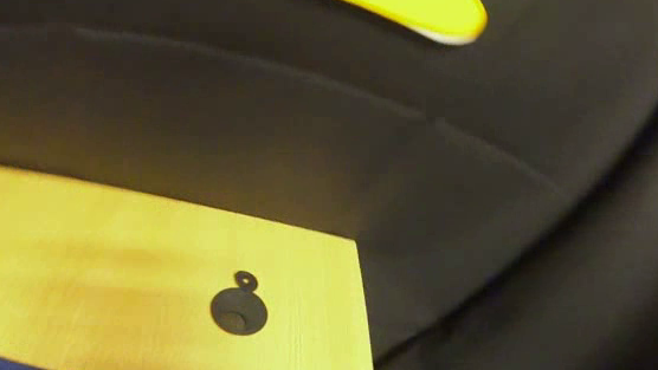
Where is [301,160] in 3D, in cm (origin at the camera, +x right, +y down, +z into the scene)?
(-2.8, -3.0, 40.1)

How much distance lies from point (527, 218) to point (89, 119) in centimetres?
55.1

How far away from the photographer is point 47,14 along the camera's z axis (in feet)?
0.752

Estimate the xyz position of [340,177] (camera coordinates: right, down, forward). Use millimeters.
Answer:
(13, -9, 426)

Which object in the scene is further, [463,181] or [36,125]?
[463,181]

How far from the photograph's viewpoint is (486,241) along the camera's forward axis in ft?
1.745

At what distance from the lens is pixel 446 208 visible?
0.473 m

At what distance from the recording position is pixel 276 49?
30.0cm

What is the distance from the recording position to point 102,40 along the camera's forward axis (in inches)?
10.40

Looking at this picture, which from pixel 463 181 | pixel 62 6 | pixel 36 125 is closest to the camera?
pixel 62 6

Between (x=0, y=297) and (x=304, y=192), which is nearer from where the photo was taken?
(x=0, y=297)

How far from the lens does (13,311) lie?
0.227m

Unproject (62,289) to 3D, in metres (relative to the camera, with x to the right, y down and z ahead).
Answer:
(-0.246, 0.100, 0.274)

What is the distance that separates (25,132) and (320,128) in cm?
31.5

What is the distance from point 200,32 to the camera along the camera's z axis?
10.94 inches

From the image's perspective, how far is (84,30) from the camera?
0.827 ft

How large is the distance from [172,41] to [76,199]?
0.238 metres

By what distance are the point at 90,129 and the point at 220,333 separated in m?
0.273

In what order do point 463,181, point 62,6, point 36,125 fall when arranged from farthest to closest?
point 463,181 → point 36,125 → point 62,6

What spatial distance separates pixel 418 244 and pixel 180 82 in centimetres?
39.3

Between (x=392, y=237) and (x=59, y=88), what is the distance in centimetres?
45.1

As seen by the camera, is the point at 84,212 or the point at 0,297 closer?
the point at 0,297

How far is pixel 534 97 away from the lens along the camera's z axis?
336 millimetres
